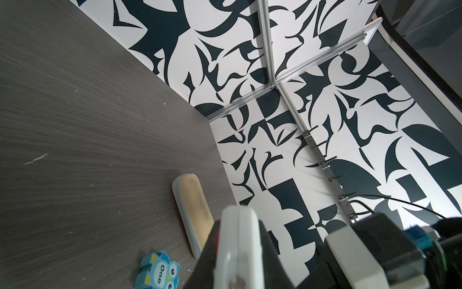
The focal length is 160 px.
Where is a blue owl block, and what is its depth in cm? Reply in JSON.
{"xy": [157, 276], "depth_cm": 23.7}
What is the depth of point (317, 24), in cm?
68.9
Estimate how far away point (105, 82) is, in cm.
32.1
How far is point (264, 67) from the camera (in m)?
0.794
